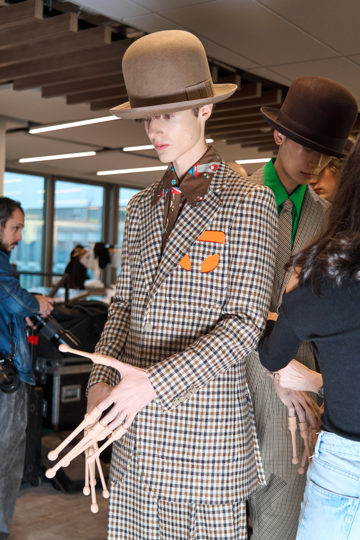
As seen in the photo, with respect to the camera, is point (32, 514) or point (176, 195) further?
point (32, 514)

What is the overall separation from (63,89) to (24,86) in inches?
13.9

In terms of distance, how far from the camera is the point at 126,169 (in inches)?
408

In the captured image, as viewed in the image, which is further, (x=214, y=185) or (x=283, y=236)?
(x=283, y=236)

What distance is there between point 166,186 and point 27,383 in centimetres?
250

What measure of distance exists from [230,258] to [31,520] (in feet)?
9.12

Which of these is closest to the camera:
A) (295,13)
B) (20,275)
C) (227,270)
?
(227,270)

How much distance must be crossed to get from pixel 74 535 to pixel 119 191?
33.4 ft

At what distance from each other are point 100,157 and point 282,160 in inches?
302

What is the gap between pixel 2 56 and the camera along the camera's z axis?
14.2 feet

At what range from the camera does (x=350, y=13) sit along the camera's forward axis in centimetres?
319

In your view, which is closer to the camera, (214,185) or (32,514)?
(214,185)

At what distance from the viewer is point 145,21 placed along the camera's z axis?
3547 millimetres

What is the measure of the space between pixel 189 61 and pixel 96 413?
824 millimetres

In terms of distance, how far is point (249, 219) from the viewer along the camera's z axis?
124cm

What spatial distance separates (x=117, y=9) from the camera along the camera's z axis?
3.36 meters

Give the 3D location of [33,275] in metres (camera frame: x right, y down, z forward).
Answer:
(-3.11, 0.13, 11.17)

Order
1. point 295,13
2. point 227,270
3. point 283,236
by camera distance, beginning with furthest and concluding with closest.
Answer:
point 295,13, point 283,236, point 227,270

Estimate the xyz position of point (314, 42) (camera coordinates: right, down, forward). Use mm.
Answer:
(949, -1604, 3711)

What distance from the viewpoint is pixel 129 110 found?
125 centimetres

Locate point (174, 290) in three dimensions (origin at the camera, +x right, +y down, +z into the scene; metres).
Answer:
(-0.01, 0.05, 1.26)

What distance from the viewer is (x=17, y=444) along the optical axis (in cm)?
310

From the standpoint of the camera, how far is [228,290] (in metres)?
1.24
